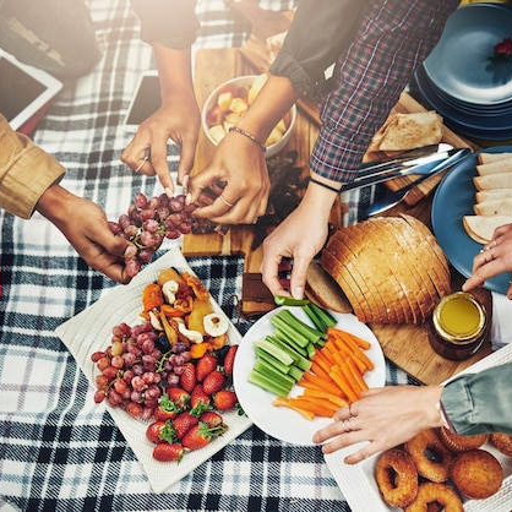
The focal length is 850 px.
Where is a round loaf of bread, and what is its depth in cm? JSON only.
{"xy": [388, 268], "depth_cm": 104.8}
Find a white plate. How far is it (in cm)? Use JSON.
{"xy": [99, 336], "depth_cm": 112.2}
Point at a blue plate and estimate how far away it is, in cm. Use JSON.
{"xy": [463, 205], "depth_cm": 113.6}
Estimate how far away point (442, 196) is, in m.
1.14
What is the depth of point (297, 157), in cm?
116.0
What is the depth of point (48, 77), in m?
1.16
